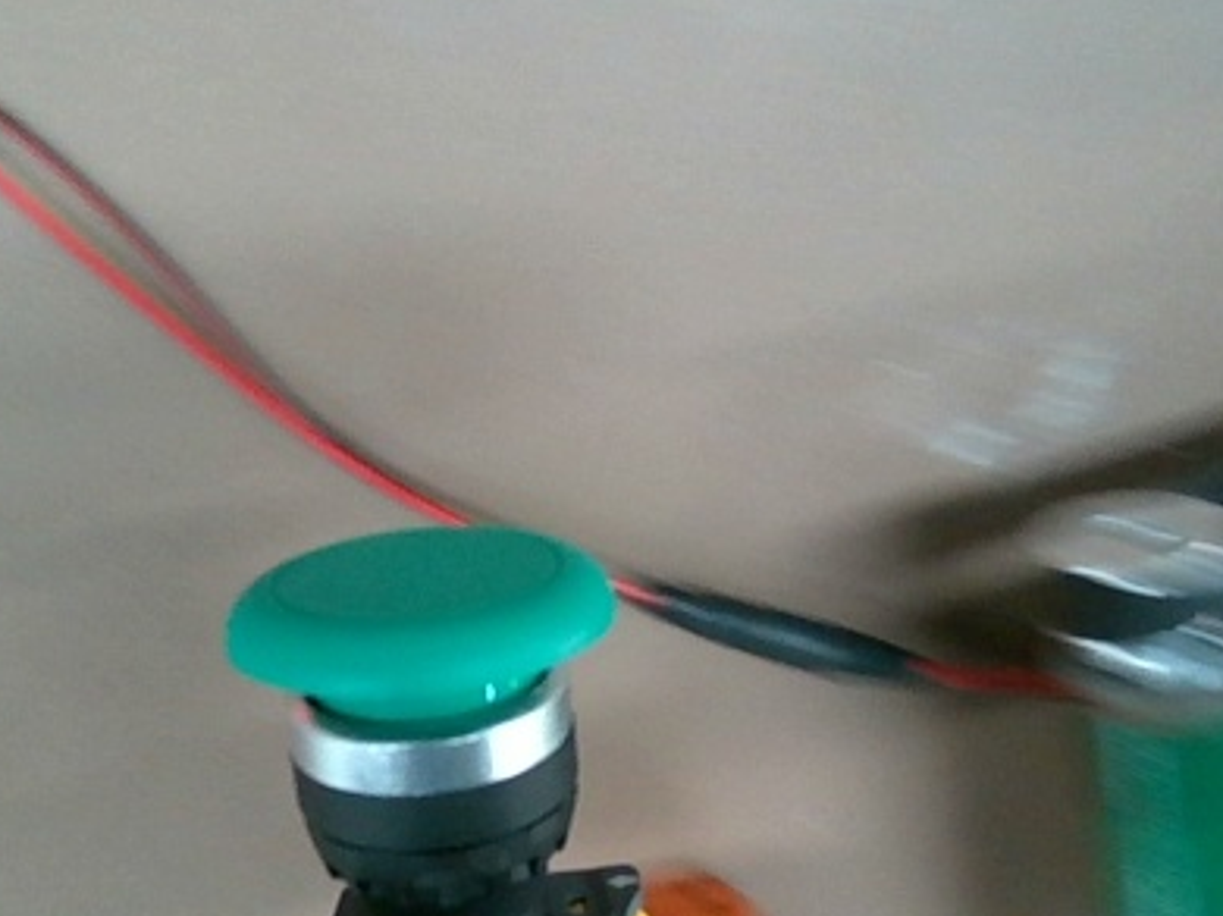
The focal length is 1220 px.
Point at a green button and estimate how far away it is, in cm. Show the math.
Location: (412, 625)
Edges: (230, 624), (609, 624)
Size in pixels = 609 - 230 = 379 px
Physical size ≈ 3.9 cm
Distance from the camera = focal length · physical size / size in pixels = 1220 · 3.9 / 379 = 12.6 cm
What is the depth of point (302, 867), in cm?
26.4
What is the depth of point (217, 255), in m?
0.213
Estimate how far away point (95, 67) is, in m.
0.200
